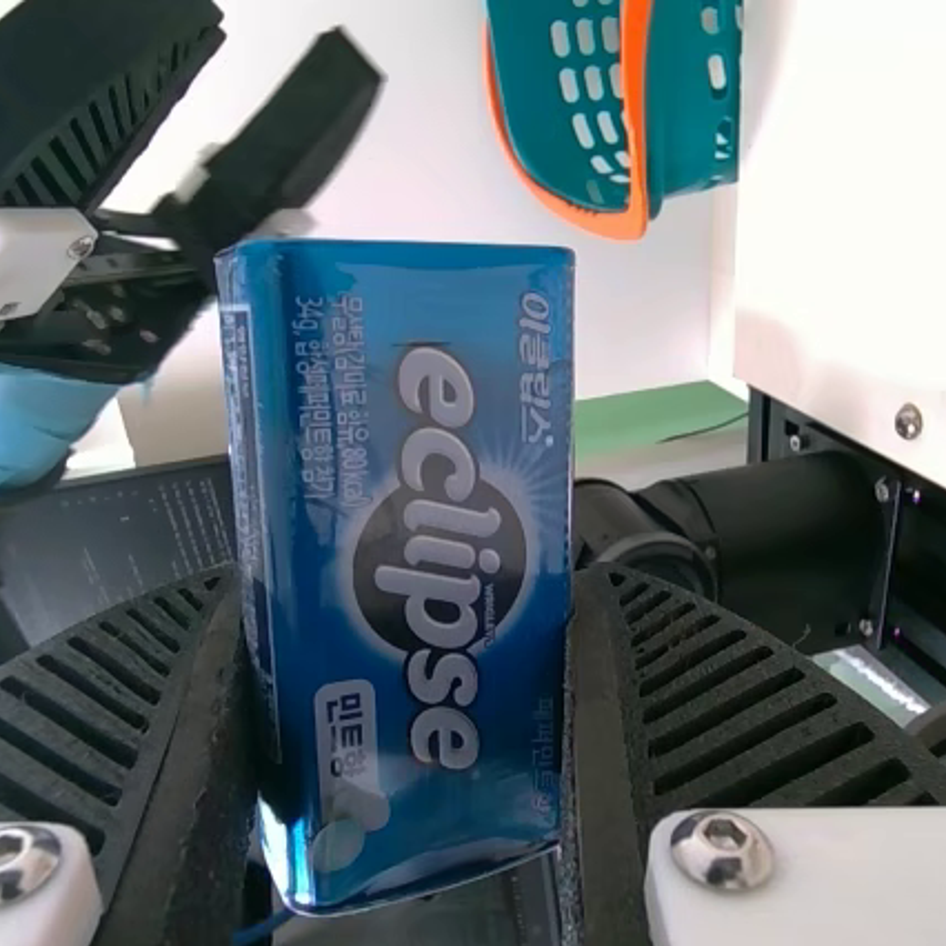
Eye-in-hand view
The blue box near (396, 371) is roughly 3.7 cm across.
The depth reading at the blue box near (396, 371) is 9.1 cm.
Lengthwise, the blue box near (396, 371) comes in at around 7.2 cm.
